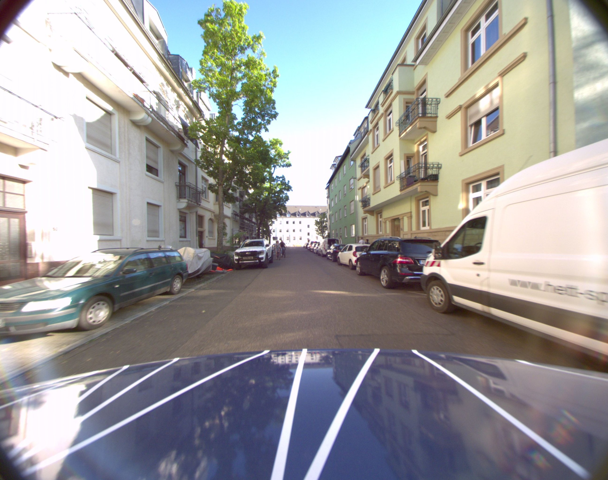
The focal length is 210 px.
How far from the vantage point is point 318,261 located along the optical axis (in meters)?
18.3

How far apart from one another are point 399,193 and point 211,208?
1577cm

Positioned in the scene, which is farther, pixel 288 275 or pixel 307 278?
pixel 288 275

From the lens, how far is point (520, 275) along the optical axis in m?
2.88

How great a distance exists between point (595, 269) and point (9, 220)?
1172 cm

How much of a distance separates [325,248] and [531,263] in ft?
61.8

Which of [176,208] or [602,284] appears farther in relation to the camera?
[176,208]

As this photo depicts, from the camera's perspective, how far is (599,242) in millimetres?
2176

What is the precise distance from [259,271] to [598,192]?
38.9 ft

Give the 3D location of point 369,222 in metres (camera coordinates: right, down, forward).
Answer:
(6.33, -1.93, 20.92)

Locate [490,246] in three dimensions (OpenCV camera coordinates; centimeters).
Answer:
(295, 7, 340)

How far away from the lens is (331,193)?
4140cm

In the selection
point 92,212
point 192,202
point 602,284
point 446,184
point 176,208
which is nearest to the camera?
point 602,284

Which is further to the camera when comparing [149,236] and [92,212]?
[149,236]

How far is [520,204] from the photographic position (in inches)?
119

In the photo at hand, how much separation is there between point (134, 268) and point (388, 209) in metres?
15.8

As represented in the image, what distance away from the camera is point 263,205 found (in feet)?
104

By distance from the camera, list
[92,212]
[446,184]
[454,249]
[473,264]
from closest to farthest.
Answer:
[473,264], [454,249], [92,212], [446,184]

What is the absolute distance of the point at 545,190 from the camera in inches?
107

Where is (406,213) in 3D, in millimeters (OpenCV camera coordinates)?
(6603, -1907, 13925)

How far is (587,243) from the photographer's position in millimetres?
2270

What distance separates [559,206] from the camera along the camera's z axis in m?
2.54

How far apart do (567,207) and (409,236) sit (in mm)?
11683
